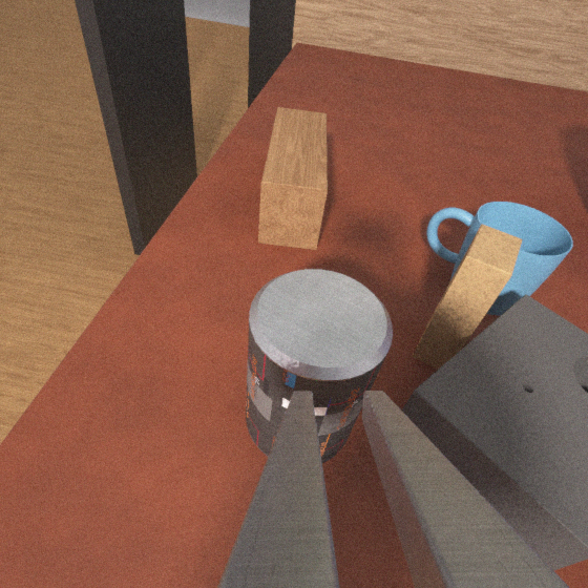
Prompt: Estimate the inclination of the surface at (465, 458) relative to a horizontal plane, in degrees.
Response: 90

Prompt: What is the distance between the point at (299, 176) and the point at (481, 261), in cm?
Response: 19.1

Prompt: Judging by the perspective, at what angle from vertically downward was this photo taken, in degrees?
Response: 45

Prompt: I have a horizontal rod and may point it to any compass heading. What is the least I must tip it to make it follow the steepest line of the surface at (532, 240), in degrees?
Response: 87

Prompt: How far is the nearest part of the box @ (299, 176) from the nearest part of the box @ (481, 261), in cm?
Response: 13.4

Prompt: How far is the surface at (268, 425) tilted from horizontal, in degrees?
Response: 90

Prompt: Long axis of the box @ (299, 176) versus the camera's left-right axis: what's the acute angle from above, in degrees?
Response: 87

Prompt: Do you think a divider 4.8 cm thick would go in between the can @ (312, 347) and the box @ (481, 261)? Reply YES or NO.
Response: YES

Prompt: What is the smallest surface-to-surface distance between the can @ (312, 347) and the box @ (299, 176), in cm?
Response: 15.1

